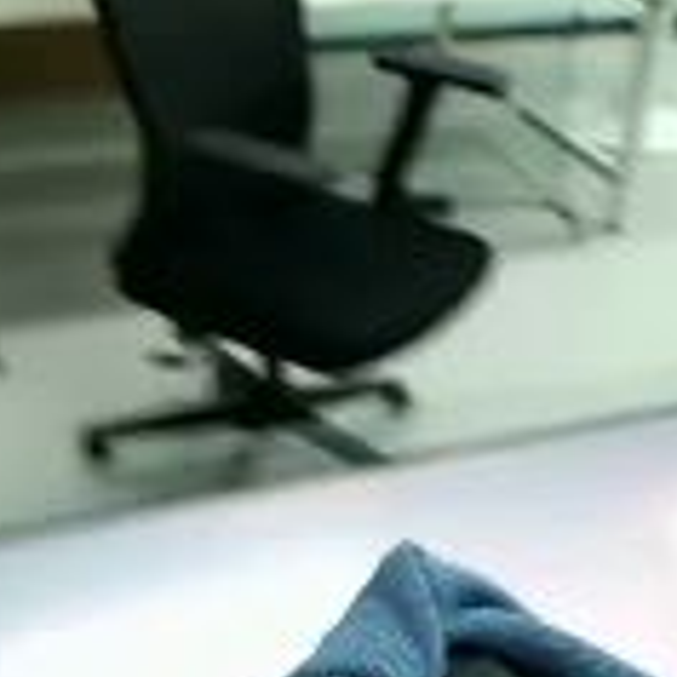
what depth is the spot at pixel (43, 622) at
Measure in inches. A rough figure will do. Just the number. 42
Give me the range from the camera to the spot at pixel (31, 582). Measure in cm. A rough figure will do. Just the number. 110
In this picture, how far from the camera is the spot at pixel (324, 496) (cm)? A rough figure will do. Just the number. 123
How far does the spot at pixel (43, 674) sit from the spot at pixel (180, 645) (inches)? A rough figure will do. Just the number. 4
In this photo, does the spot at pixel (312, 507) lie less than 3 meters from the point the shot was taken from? Yes
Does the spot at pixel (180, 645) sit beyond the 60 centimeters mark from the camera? Yes
